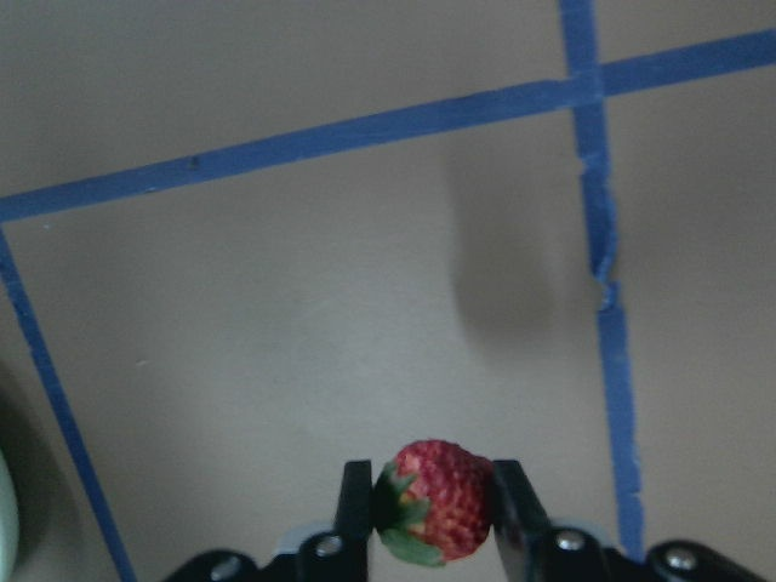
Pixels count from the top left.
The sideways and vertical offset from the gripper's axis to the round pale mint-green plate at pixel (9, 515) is 19 cm left and 5 cm down.
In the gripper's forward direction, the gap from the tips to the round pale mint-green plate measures 9 cm.
